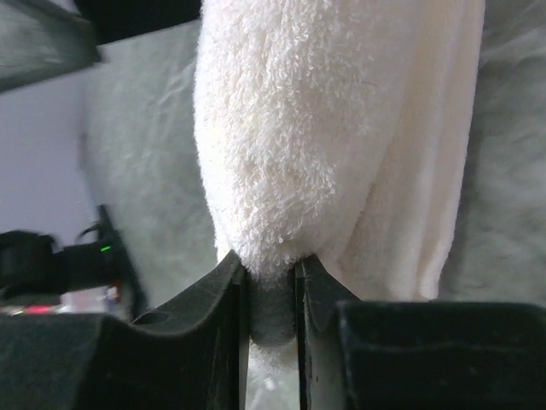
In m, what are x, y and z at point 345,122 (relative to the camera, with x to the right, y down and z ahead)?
(0.021, -0.024, 0.106)

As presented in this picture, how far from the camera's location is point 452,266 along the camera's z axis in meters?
0.13

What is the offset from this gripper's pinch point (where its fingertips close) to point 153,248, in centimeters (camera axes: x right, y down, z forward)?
(-12.6, 2.7, 24.2)

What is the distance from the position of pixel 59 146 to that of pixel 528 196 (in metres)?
0.75

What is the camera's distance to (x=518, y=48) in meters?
0.10

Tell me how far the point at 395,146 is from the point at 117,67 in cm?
42.8

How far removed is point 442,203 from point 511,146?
27mm

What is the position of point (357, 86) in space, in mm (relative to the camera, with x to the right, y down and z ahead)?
(24, -33, 103)

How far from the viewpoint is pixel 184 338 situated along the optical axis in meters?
0.05

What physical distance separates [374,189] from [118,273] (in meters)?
0.44

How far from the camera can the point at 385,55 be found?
0.331ft

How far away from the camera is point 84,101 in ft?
2.10

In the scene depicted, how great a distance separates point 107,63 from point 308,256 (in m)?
0.48

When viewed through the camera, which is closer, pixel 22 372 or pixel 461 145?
pixel 22 372

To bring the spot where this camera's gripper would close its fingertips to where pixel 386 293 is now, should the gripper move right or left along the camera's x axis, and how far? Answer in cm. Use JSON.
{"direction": "right", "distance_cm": 4.1}

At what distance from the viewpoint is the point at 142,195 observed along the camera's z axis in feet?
1.34

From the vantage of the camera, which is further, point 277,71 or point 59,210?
point 59,210

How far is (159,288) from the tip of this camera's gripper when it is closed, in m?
0.27

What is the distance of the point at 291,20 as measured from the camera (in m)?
0.10

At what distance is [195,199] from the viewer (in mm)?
296

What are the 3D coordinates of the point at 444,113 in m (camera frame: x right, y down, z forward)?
(0.055, -0.029, 0.115)

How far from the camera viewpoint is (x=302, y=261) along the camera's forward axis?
4.47 inches

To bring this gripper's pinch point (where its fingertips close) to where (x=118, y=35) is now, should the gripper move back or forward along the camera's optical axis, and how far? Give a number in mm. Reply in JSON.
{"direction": "forward", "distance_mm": 40}

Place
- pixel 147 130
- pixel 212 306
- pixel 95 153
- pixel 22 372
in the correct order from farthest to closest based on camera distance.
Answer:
pixel 95 153 > pixel 147 130 > pixel 212 306 > pixel 22 372

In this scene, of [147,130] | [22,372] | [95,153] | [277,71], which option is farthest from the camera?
[95,153]

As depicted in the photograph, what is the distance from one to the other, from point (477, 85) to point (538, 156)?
0.097 ft
